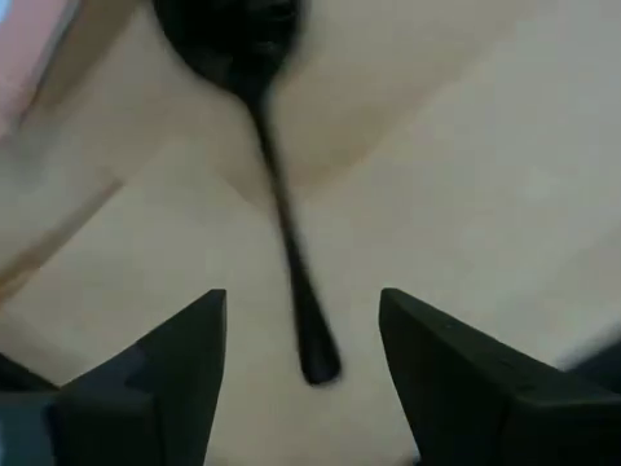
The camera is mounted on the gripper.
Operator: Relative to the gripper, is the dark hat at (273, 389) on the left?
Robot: Dark hat not found
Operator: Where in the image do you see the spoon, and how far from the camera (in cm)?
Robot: (271, 154), 13.3 cm
